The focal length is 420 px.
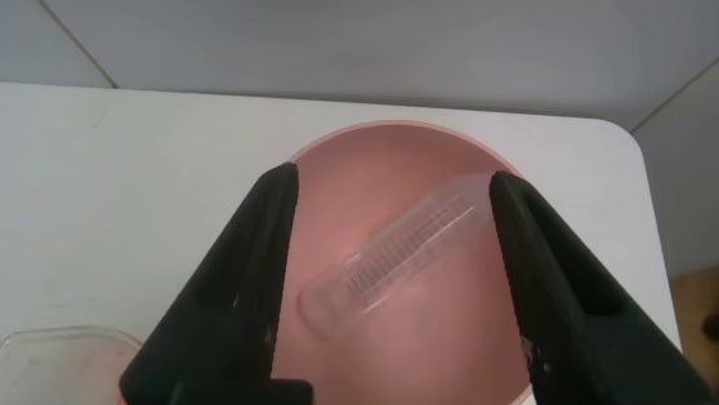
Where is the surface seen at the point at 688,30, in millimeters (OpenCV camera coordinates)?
(185, -97, 232)

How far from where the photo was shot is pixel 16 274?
0.259 meters

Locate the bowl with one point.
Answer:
(336, 363)

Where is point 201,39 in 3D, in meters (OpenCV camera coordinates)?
(-0.097, -0.100, 0.255)

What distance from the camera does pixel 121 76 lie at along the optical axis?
11.66 inches

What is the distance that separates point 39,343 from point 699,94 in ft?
1.485

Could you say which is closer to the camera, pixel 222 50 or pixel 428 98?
pixel 222 50

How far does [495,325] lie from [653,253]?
5.24 inches

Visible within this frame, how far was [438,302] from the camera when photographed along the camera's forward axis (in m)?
0.242

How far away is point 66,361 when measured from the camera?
0.241 m

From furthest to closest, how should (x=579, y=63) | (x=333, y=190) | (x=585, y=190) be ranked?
(x=585, y=190), (x=579, y=63), (x=333, y=190)

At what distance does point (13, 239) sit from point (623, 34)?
0.394 metres

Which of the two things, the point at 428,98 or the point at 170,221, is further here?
the point at 428,98

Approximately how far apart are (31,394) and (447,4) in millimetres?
316

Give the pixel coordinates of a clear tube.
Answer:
(401, 258)

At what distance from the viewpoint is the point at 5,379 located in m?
0.237

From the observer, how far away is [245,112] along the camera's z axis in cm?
30.2

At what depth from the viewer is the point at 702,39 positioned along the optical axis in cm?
23.8

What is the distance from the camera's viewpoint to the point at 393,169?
24.1 cm
